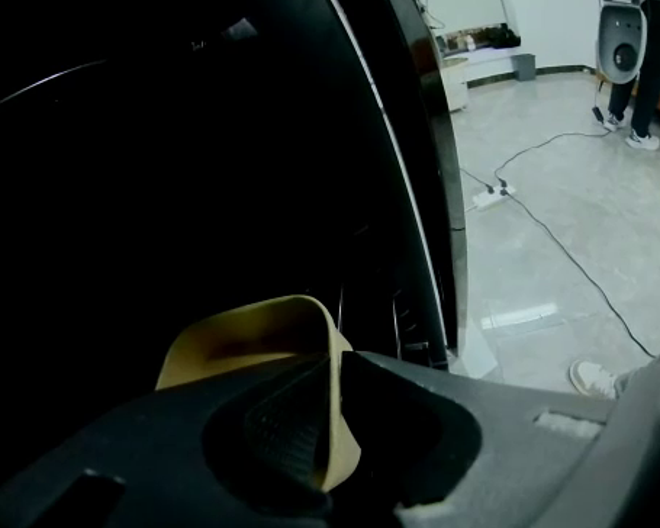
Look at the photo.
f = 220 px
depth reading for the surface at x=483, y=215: 0.939 m
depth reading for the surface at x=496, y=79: 1.655 m
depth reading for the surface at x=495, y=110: 1.375 m
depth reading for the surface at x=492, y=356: 0.620 m
